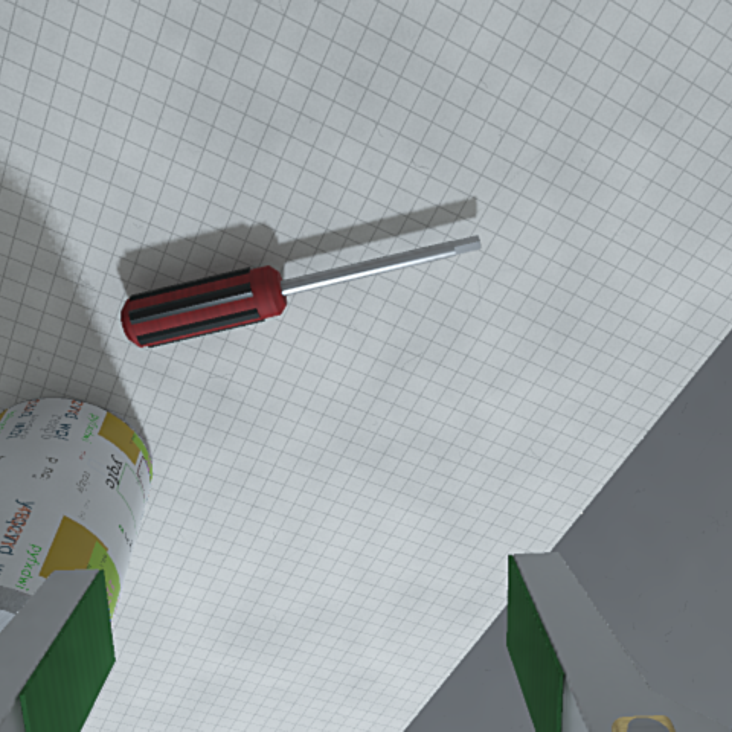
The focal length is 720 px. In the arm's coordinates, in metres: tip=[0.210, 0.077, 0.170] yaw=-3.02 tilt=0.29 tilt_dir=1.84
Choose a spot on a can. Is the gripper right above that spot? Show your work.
Can: pixel (5, 543)
Where the gripper would land: (307, 243)
Error right in the picture ~ -0.100 m
Error up in the picture ~ -0.063 m
Picture right, in the arm's axes = (cos(yaw), sin(yaw)) = (cos(-3.02), sin(-3.02)) = (-0.993, -0.121)
Picture up, in the arm's axes = (-sin(yaw), cos(yaw)) = (0.121, -0.993)
Move = error right * picture right + error up * picture up = -0.100 * (-0.993, -0.121) + (-0.063) * (0.121, -0.993) = (0.092, 0.075) m
New position = tip + move = (0.210, 0.077) + (0.092, 0.075) = (0.302, 0.152) m
Length of the move = sqrt(0.092**2 + 0.075**2) = 0.119 m
Lined up (within 0.02 m)? 0.119 >= 0.02, so no
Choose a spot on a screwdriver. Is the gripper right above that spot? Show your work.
Screwdriver: pixel (250, 295)
Where the gripper would land: (307, 243)
Error right in the picture ~ -0.022 m
Error up in the picture ~ -0.011 m
Picture right, in the arm's axes = (cos(yaw), sin(yaw)) = (cos(-3.02), sin(-3.02)) = (-0.993, -0.121)
Picture up, in the arm's axes = (-sin(yaw), cos(yaw)) = (0.121, -0.993)
Move = error right * picture right + error up * picture up = -0.022 * (-0.993, -0.121) + (-0.011) * (0.121, -0.993) = (0.021, 0.014) m
New position = tip + move = (0.210, 0.077) + (0.021, 0.014) = (0.231, 0.091) m
Length of the move = sqrt(0.021**2 + 0.014**2) = 0.025 m
Lined up (within 0.02 m)? 0.025 >= 0.02, so no
